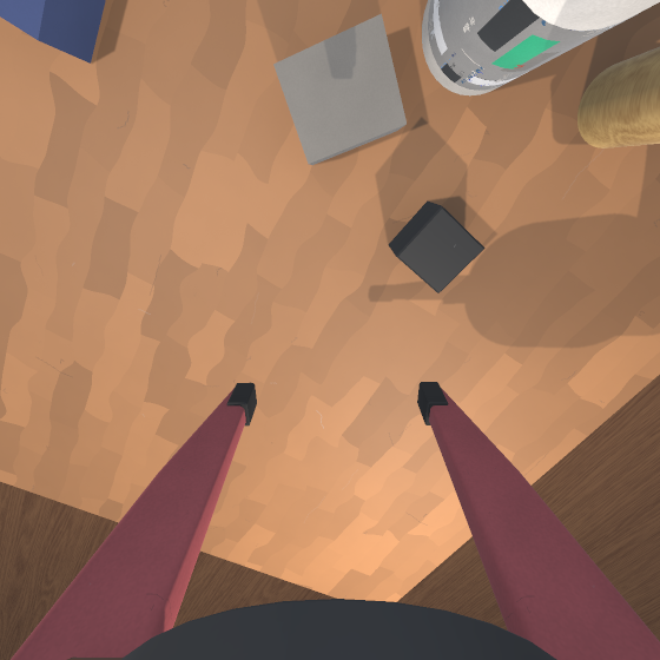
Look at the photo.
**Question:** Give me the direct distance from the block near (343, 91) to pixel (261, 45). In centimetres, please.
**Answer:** 6.4

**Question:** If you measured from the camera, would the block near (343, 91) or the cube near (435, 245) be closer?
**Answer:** block

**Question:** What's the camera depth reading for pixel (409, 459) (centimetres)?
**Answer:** 32.1

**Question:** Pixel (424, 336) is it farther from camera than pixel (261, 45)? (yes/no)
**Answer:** yes

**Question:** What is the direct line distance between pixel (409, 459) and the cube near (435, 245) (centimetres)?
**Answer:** 21.0

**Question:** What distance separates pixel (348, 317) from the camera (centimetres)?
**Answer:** 26.2

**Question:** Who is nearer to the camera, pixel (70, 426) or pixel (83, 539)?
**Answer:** pixel (70, 426)

